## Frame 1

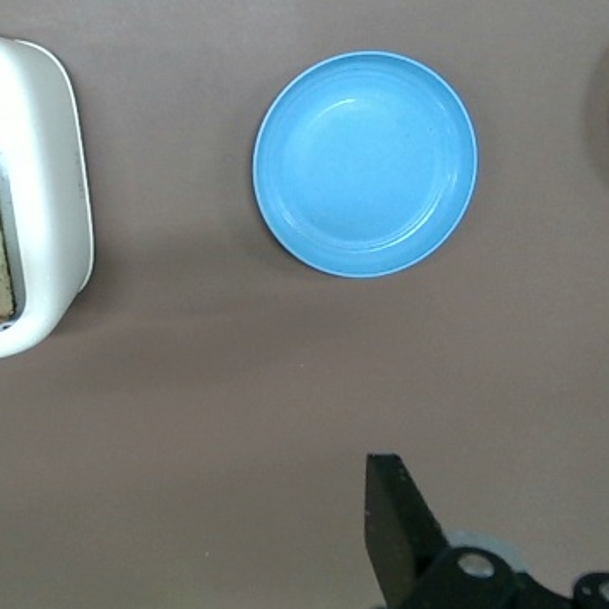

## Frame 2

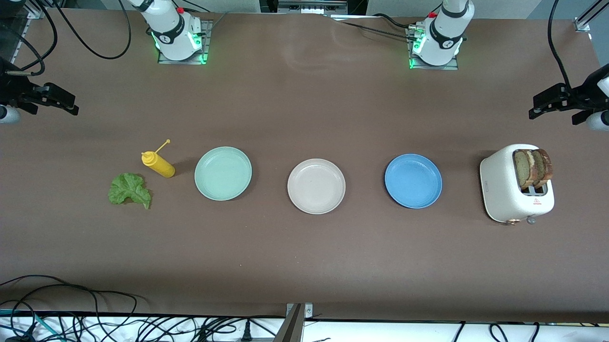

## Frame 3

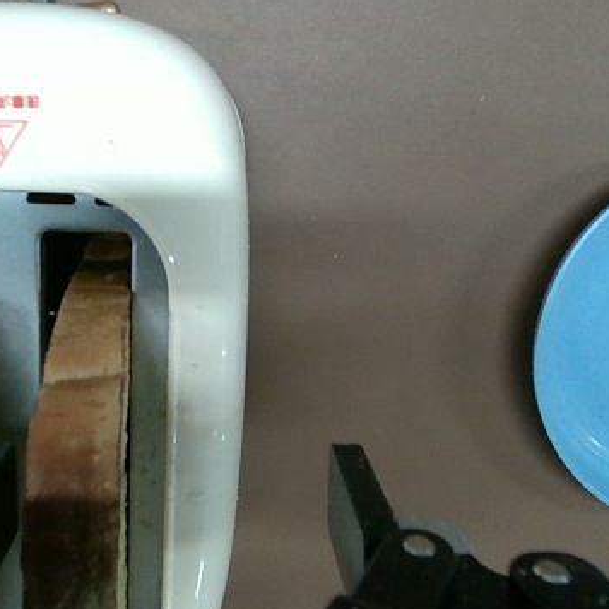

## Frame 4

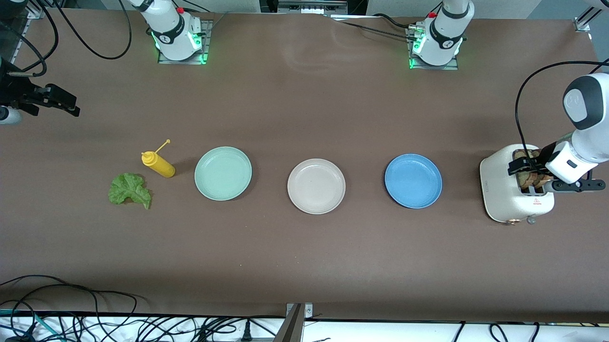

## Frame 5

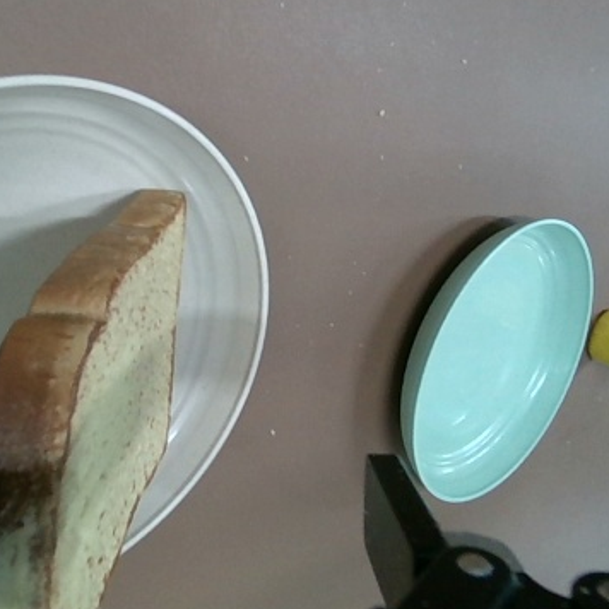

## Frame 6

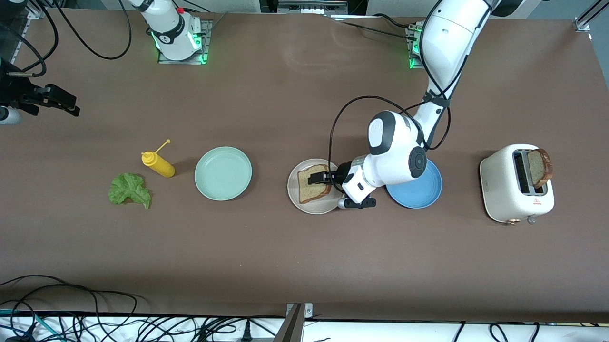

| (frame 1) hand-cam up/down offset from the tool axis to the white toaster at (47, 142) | Up by 8.8 cm. |
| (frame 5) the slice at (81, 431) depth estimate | 14.2 cm. |
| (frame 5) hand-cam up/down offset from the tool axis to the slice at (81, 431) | Up by 1.8 cm. |
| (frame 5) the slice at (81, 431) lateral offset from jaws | Left by 1.8 cm. |
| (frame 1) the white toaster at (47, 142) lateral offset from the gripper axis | Left by 10.4 cm. |
